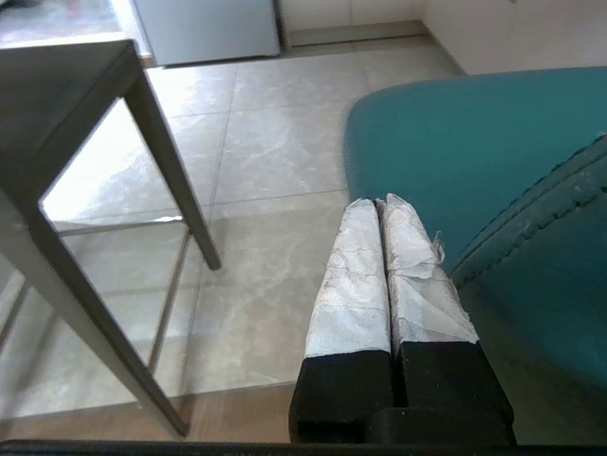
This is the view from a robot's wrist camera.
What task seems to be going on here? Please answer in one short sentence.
No clear task is visible; the closed gripper is empty and pointing towards the padded furniture and the floor.
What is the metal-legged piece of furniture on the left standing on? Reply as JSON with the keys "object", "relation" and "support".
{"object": "metal-legged furniture", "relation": "on", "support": "floor"}
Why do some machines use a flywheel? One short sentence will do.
A flywheel stores rotational energy, which helps keep a machine's speed steady.
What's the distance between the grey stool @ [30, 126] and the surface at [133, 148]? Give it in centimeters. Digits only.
119.0
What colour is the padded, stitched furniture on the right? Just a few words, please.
Teal green
